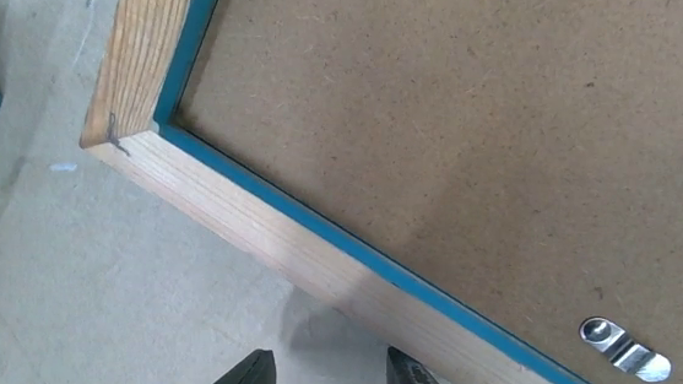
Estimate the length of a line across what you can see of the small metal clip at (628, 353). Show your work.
Real size ≈ 2.6 cm
Opposite edges: (583, 323), (664, 378)
Apparent size = √((664 - 583)² + (378 - 323)²) = 98 px
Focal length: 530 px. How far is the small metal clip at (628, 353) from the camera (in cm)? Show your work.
Distance from the camera = focal length · real size / apparent size = 530 · 2.6 / 98 = 14.1 cm
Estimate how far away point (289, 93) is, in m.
0.128
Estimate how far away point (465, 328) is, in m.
0.139
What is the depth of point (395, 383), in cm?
12.4
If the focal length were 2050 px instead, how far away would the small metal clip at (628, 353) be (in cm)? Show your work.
Distance from the camera = focal length · real size / apparent size = 2050 · 2.6 / 98 = 54.4 cm
